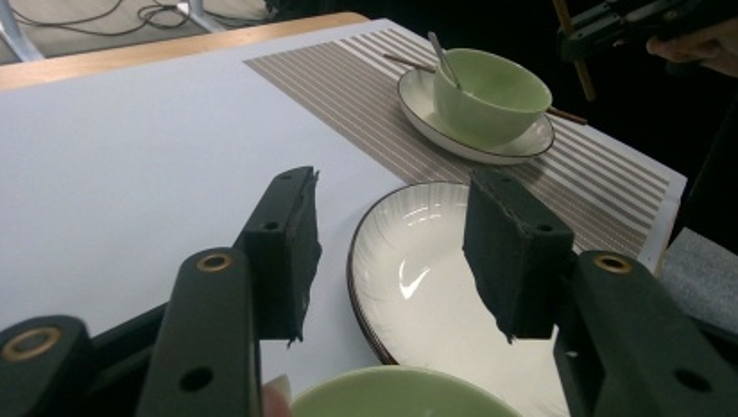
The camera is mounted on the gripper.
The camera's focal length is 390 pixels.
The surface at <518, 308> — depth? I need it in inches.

around 3.2in

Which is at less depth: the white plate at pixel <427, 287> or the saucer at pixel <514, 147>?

the white plate

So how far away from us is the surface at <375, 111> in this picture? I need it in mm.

around 436mm

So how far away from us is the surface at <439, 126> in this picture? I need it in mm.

around 414mm

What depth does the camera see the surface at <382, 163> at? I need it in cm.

around 37.2cm

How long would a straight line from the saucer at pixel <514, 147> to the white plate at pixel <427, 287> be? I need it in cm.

around 21.2cm

